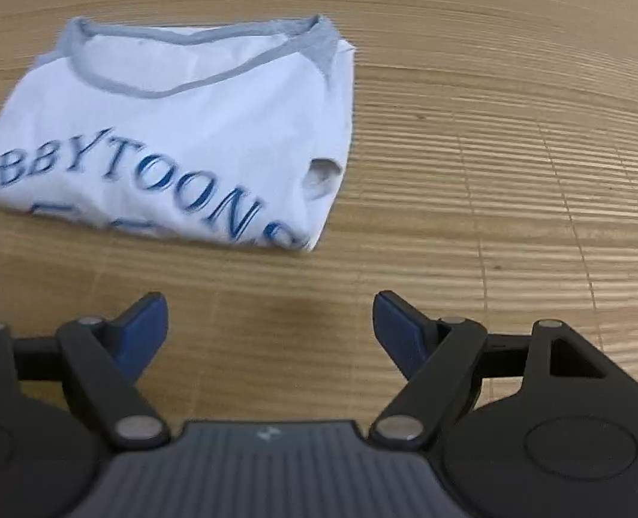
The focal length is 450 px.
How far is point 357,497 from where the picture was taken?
0.05 m

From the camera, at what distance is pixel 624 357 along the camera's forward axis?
0.18 m

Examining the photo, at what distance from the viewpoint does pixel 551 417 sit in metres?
0.06

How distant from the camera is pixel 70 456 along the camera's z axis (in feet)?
0.17

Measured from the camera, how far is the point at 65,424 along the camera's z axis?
57mm

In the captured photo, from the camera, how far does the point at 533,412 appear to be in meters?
0.07

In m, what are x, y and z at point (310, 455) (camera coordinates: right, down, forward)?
(-0.001, 0.027, 0.058)

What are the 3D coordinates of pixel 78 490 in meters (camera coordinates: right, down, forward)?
(-0.029, 0.030, 0.045)

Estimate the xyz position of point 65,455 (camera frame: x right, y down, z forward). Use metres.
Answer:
(-0.034, 0.028, 0.051)

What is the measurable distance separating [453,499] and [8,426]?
6.4cm

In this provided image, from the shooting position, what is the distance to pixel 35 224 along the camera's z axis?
215 millimetres

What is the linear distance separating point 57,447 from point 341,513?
4.0 centimetres

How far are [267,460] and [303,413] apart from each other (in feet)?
0.40

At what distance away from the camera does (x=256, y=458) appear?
0.06 metres

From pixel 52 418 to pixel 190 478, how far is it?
0.085ft

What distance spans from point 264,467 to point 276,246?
162mm

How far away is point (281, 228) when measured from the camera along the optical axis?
19.1 cm
